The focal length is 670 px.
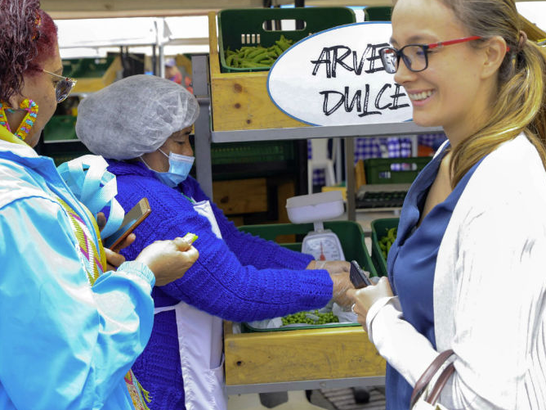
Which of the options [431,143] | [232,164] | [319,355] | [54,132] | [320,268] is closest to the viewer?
[319,355]

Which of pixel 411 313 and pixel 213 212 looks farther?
pixel 213 212

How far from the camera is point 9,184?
4.07 ft

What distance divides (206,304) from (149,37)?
5925 millimetres

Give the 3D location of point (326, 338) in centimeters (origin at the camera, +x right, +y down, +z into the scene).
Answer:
(19, 48, 245)

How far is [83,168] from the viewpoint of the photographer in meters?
2.05

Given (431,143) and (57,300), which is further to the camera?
(431,143)

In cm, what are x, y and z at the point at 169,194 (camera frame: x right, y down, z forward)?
(-36, -4, 237)

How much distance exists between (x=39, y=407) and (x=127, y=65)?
894cm

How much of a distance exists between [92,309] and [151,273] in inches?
10.1

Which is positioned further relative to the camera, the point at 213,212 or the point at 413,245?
the point at 213,212

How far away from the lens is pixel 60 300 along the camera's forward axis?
47.8 inches

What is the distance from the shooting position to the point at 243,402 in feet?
11.2

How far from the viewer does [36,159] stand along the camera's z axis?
1337 mm

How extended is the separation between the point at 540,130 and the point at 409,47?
0.30m

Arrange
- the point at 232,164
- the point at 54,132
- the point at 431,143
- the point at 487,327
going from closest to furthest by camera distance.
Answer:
the point at 487,327
the point at 232,164
the point at 54,132
the point at 431,143

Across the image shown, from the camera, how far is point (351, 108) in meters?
2.44

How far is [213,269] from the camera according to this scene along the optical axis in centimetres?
227

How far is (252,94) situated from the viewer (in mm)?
2422

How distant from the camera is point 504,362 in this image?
104cm

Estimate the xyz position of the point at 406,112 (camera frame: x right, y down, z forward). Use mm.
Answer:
(494, -342, 2469)

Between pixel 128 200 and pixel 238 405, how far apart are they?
1499 mm

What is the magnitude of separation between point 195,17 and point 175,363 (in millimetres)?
6848
